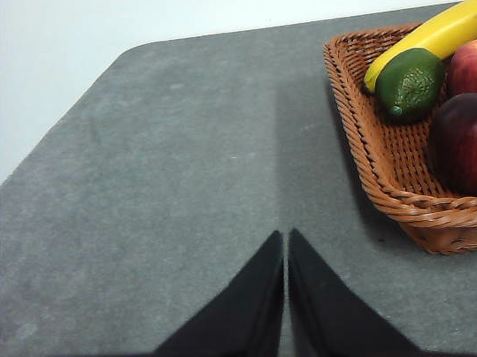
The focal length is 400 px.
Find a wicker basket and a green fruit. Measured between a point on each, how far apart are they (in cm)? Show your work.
Wicker basket: at (448, 222), depth ≈ 20.3 cm
Green fruit: at (410, 80), depth ≈ 34.1 cm
Difference across the image ≈ 9.7 cm
Depth difference = 34.1 − 20.3 = 13.8 cm
Straight-line distance = √(difference across the image² + depth difference²) = √(9.7² + 13.8²) = 16.9 cm
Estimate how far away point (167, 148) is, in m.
0.40
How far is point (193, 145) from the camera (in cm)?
40.3
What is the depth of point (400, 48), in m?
0.40
